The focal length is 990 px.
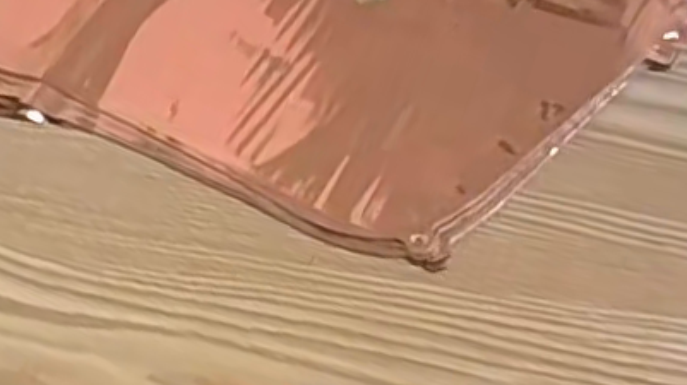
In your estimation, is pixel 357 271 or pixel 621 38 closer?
pixel 357 271

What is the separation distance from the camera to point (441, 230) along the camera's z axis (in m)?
0.43

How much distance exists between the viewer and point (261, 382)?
1.329ft

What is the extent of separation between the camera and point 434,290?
418 mm

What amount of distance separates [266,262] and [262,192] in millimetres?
36

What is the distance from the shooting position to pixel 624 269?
41.3cm

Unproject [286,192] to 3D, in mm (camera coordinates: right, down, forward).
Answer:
(-26, 0, 455)

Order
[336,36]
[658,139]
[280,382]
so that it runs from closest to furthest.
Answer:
[280,382], [658,139], [336,36]

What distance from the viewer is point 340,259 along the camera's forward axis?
43.3 centimetres

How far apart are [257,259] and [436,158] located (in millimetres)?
93

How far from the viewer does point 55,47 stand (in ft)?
1.71

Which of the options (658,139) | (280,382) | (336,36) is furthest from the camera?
(336,36)

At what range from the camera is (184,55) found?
1.641 feet

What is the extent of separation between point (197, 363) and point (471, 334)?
4.45 inches

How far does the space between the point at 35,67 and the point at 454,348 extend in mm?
266

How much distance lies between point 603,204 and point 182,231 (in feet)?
0.62

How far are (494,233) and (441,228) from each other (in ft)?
0.08

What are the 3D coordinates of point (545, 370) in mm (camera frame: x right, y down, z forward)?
(80, 71, 393)

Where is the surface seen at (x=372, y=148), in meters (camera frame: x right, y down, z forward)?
(0.014, -0.021, 0.459)

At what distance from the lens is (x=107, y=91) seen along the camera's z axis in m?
0.50

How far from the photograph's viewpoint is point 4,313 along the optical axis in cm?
44.2

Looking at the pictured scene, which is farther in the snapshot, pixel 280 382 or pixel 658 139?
pixel 658 139
